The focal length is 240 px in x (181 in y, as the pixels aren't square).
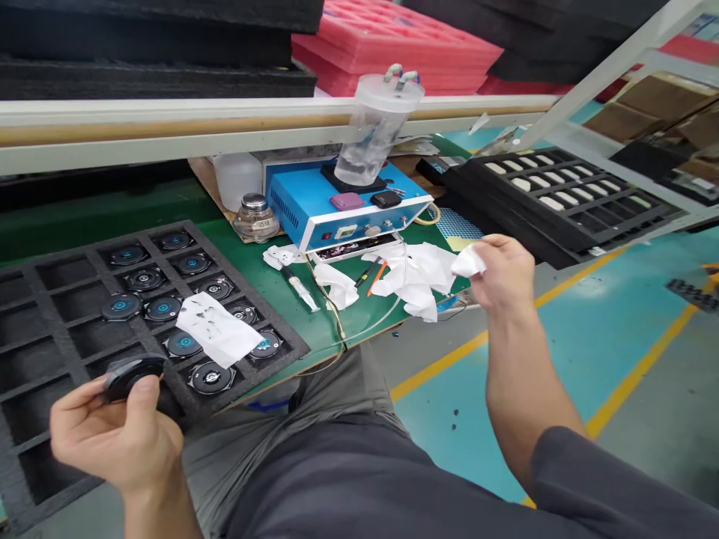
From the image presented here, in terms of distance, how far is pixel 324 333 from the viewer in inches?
15.32

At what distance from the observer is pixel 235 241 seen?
1.409 feet

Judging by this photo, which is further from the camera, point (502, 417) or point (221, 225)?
point (221, 225)

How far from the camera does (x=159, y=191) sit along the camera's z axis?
0.45 m

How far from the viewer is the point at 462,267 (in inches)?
14.60

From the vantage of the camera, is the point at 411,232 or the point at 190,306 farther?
the point at 411,232

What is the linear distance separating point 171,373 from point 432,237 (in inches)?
23.59

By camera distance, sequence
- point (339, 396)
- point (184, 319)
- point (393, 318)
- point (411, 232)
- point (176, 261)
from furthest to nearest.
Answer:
point (411, 232)
point (339, 396)
point (393, 318)
point (176, 261)
point (184, 319)

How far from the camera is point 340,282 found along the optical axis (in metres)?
0.42

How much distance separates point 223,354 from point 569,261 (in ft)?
2.05

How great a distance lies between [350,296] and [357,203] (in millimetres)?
199

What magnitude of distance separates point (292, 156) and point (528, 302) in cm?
48.4

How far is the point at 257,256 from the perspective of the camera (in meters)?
0.42

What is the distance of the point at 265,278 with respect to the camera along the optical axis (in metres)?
0.40

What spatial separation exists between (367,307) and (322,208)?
0.773 ft

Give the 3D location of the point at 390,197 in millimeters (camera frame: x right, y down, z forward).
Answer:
(47, -151, 406)

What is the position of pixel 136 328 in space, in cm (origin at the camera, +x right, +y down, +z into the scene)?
(-28.3, 10.0, 25.8)

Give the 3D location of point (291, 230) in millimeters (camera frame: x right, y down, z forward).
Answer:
(-119, -91, 414)

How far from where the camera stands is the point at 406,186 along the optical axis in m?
0.46

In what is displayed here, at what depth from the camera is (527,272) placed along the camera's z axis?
1.135 ft

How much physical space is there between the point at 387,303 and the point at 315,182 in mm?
304

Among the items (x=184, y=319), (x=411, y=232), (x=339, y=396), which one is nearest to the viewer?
(x=184, y=319)
